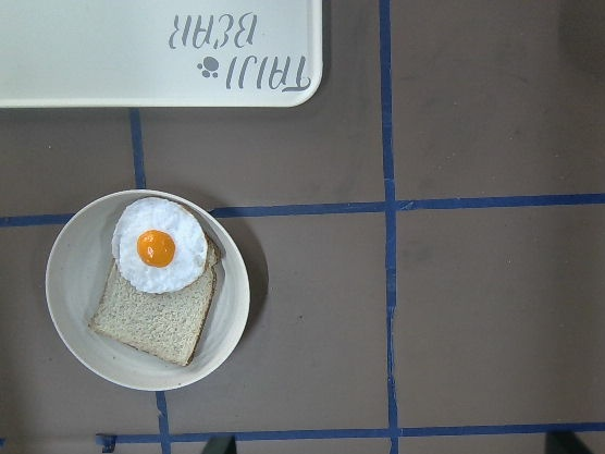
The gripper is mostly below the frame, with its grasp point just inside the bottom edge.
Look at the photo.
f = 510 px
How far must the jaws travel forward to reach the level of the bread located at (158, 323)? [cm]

34.2 cm.

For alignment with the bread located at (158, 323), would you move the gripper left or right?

Left.

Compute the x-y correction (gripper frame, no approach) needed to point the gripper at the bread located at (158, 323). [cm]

20.5 cm left, 4.3 cm down.

